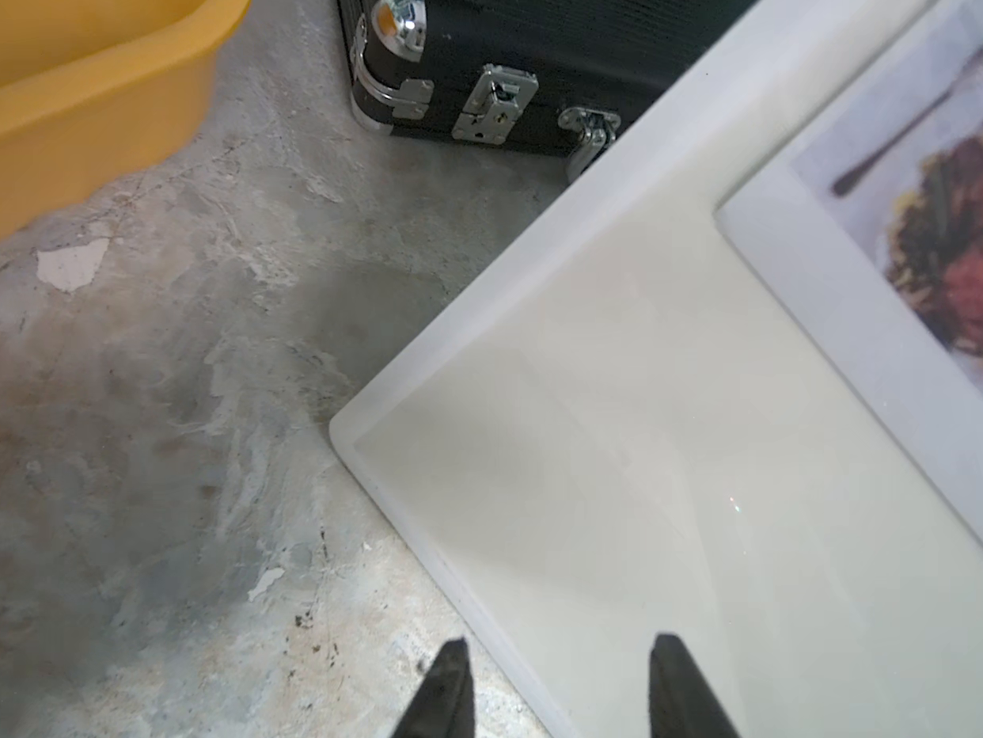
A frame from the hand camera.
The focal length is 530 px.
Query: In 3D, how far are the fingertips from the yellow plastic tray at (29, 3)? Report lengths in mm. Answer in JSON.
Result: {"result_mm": 261}
